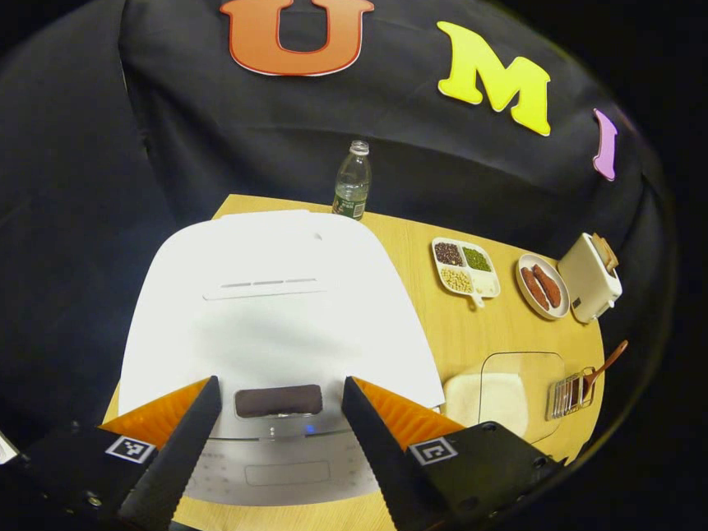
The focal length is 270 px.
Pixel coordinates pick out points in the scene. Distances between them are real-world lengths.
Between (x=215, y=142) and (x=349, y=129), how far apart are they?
291 mm

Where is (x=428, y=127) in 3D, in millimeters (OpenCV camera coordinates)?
(176, -328, 477)

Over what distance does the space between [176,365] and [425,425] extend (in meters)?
0.157

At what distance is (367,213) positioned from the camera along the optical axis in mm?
566

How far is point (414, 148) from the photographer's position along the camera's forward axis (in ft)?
1.675

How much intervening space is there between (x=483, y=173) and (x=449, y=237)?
8.32 inches

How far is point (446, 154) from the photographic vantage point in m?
0.518

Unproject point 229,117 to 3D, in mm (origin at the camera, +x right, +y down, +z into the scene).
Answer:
(-236, -362, 423)

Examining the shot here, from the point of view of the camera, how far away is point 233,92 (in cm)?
38.4

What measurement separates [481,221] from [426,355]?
0.601m

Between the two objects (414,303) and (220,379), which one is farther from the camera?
(414,303)

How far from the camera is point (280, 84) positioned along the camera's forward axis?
384 mm

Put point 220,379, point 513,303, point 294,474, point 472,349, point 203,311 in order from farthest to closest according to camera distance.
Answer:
1. point 513,303
2. point 472,349
3. point 203,311
4. point 220,379
5. point 294,474

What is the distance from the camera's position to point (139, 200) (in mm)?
465

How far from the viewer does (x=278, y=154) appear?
0.503 m

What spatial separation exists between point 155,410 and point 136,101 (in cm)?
69.7

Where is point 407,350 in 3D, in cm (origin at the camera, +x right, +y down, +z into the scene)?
(4.2, 6.9, 18.1)

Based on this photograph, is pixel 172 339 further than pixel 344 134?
No

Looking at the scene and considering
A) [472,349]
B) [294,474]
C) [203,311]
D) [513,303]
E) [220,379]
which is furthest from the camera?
[513,303]

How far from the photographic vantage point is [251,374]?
14.5cm

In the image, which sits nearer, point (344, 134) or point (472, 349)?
point (472, 349)

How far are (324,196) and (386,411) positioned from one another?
54.9cm

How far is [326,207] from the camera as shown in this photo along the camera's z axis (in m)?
0.545
